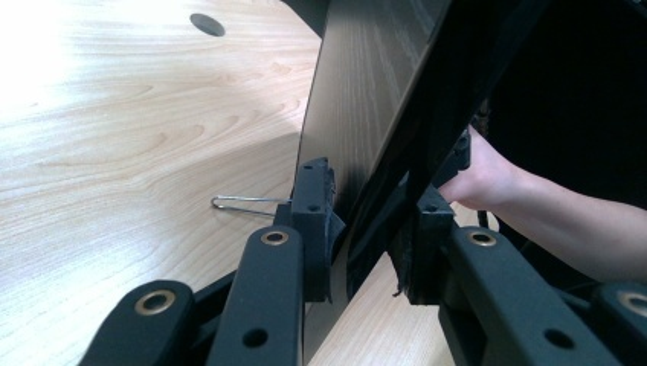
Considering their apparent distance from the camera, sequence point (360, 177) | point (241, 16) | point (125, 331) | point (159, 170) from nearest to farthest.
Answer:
1. point (125, 331)
2. point (360, 177)
3. point (159, 170)
4. point (241, 16)

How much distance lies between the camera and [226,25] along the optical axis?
19.18 inches

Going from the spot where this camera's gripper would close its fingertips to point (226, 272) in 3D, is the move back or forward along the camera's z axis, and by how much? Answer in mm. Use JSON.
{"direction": "forward", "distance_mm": 148}

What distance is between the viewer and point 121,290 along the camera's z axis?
0.703 ft

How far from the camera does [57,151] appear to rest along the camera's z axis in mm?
246

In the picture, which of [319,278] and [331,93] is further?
[331,93]

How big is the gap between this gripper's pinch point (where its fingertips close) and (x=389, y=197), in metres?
0.035

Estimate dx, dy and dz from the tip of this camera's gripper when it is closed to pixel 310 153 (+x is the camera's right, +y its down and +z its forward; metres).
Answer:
(-0.019, -0.030, 0.147)

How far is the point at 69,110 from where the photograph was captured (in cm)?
27.1

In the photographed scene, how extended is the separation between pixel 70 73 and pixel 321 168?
0.305 metres

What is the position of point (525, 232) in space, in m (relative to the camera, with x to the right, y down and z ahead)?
(0.221, 0.054, 0.357)

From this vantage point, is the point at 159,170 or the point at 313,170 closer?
the point at 313,170

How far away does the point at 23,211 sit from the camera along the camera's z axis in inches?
8.34

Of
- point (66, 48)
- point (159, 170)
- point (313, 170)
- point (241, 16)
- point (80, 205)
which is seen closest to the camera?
point (313, 170)

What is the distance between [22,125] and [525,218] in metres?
0.447

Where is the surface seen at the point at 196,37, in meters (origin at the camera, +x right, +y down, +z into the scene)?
(-0.163, -0.189, 0.428)

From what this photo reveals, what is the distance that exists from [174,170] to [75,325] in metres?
0.138

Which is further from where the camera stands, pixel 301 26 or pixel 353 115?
pixel 301 26

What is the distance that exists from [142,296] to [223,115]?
1.081ft

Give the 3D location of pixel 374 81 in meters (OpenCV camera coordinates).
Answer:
(0.014, -0.027, 0.089)

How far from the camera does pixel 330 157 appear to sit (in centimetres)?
16.6

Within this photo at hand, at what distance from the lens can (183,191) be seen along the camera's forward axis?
0.927 feet

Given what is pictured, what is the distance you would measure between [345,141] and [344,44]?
0.090 m

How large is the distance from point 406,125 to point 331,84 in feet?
0.504

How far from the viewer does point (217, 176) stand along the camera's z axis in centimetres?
31.1

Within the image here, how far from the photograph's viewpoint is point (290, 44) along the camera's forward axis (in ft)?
1.832

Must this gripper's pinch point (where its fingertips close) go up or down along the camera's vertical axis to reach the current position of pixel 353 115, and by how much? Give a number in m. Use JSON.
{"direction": "up", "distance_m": 0.030}
